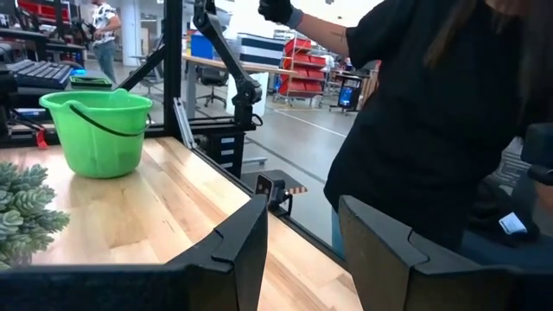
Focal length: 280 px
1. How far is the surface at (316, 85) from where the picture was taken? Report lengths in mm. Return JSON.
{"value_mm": 4768}
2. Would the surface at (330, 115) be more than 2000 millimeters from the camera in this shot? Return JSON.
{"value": true}
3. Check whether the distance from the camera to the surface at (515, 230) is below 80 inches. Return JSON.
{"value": true}
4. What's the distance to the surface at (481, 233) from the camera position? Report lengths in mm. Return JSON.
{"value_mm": 1009}
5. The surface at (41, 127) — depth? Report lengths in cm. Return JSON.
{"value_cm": 62.4}
